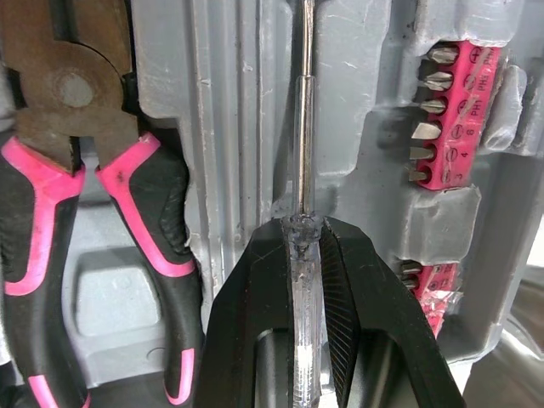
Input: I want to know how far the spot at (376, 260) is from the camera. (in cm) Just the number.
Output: 7.3
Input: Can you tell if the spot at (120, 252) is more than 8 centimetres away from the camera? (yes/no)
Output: Yes
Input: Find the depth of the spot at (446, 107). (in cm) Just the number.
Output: 10.4
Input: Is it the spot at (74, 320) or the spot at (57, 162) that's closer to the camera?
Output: spot at (57, 162)
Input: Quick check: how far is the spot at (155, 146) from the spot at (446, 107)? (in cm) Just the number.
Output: 8.8
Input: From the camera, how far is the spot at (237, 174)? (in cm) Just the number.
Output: 10.0
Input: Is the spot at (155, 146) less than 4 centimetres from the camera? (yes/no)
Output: No
